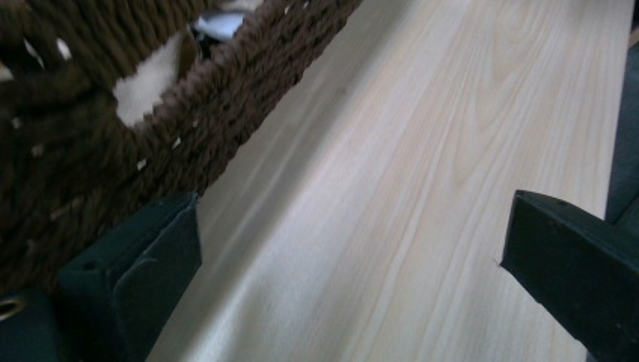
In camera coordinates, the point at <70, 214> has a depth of 3.4 inches.
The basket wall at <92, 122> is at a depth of 3.0 inches.
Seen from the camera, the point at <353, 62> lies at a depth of 7.8 inches.
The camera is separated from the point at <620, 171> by 10.4 inches.
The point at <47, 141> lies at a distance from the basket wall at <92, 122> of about 0.4 inches.
